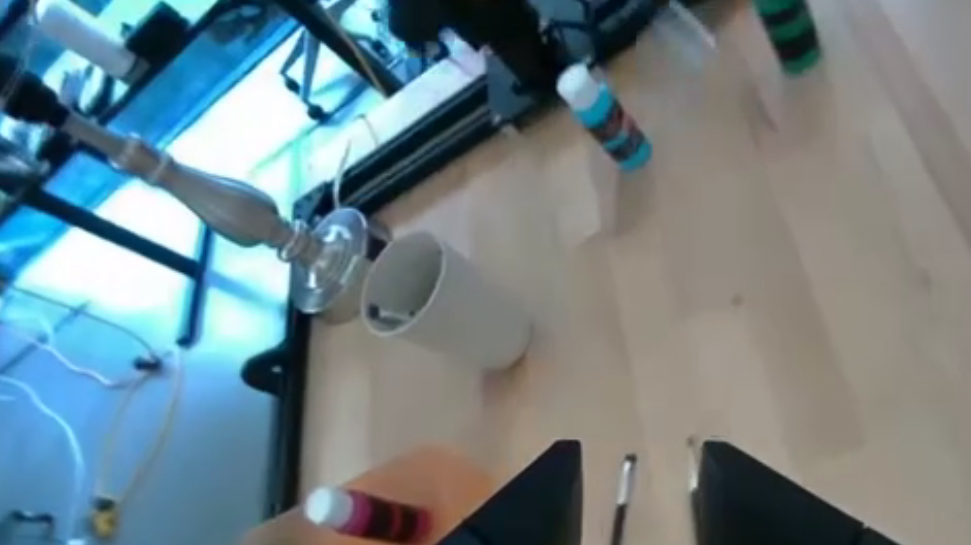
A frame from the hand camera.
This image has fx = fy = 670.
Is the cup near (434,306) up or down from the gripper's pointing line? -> Down.
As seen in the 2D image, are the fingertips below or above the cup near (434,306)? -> Below.
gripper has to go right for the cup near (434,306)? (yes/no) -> no
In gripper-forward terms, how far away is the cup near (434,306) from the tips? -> Approximately 35.4 cm.
